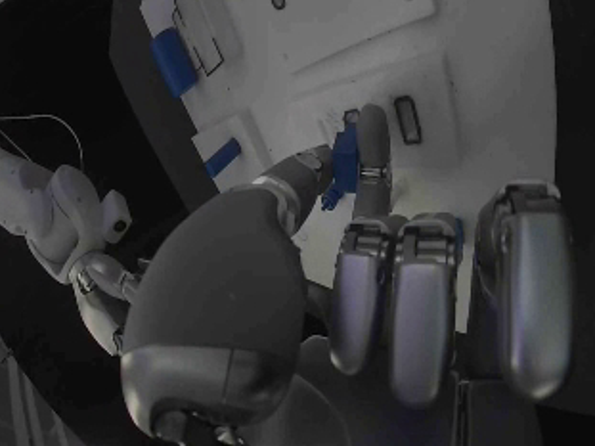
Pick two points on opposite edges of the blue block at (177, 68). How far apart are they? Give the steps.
Actual span ≈ 5.9 cm
Edge pixels: (160, 33), (188, 89)
Apparent span = sqrt((188 - 160)^2 + (89 - 33)^2) = 63 px
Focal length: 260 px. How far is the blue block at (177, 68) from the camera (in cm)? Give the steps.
Distance from the camera = focal length * actual span / apparent span = 260 * 5.9 / 63 = 24.3 cm
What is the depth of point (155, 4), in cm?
23.7
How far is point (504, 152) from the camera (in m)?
0.11
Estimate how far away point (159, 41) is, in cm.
22.0
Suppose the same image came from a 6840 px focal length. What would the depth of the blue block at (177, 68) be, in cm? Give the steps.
Distance from the camera = focal length * actual span / apparent span = 6840 * 5.9 / 63 = 640.6 cm
